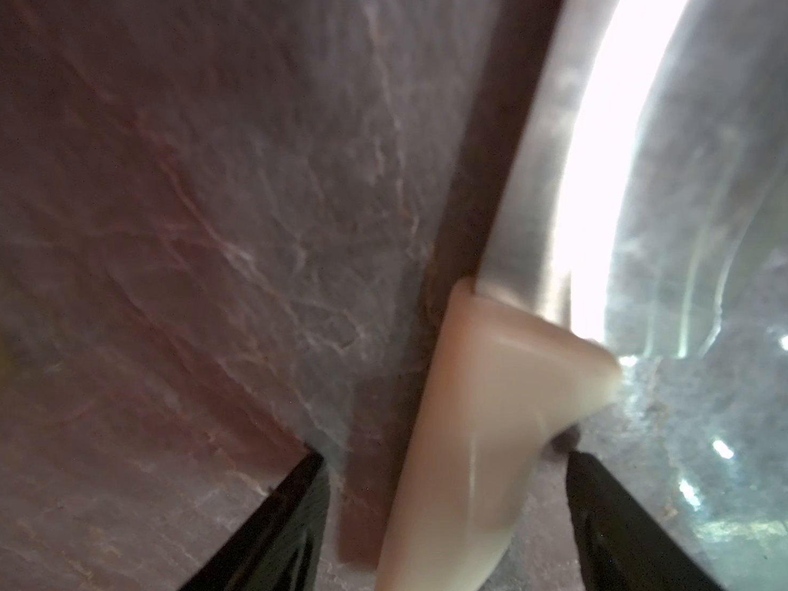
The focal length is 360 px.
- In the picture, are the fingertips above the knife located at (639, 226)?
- no
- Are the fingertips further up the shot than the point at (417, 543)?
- yes
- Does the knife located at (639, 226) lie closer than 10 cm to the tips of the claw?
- yes
